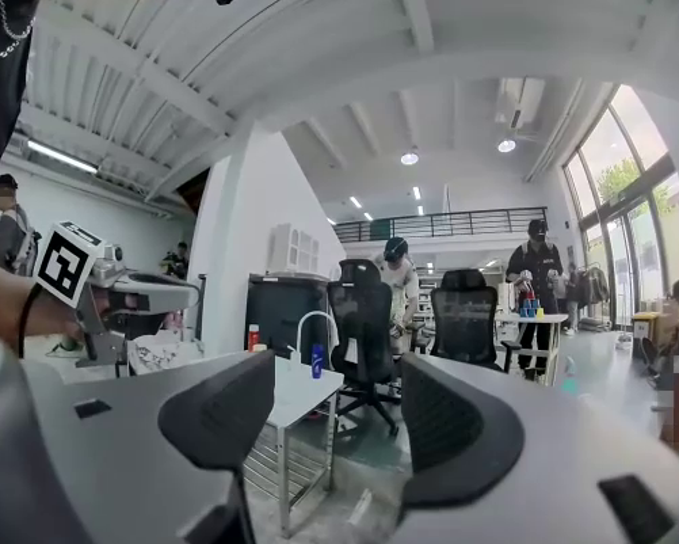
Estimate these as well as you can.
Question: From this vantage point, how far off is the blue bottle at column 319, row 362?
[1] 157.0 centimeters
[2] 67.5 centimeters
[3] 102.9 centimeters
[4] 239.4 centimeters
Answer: [3] 102.9 centimeters

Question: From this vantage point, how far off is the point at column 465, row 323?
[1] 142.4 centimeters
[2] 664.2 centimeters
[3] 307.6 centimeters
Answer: [1] 142.4 centimeters

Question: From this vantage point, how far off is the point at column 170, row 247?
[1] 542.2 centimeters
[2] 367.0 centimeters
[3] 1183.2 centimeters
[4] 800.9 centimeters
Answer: [2] 367.0 centimeters

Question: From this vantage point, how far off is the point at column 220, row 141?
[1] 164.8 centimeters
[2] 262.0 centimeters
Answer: [1] 164.8 centimeters

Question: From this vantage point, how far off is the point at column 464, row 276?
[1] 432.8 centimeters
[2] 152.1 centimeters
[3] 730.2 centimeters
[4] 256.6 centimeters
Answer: [2] 152.1 centimeters

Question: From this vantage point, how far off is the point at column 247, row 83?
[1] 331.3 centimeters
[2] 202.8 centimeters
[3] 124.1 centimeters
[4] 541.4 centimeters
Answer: [3] 124.1 centimeters

